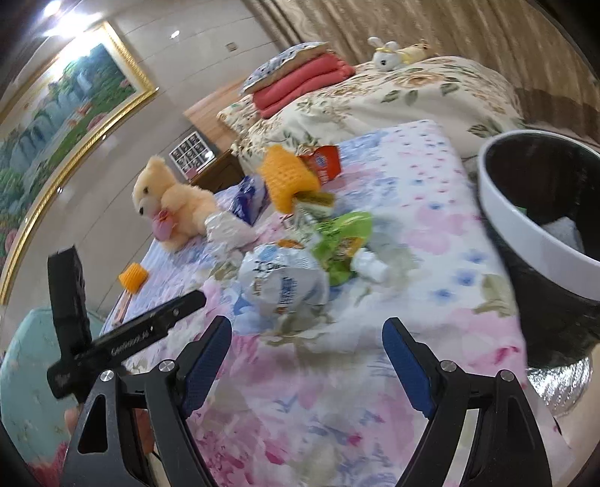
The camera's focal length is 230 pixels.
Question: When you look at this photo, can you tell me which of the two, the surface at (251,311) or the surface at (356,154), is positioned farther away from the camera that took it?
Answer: the surface at (356,154)

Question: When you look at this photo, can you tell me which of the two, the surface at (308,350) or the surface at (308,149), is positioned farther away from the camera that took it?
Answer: the surface at (308,149)

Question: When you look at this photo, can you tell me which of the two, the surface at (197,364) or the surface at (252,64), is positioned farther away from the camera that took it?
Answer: the surface at (252,64)

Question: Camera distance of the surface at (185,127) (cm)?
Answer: 132.8cm

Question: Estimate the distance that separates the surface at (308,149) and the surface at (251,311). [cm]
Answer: 89.8cm

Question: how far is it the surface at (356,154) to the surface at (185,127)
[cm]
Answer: 158.5cm

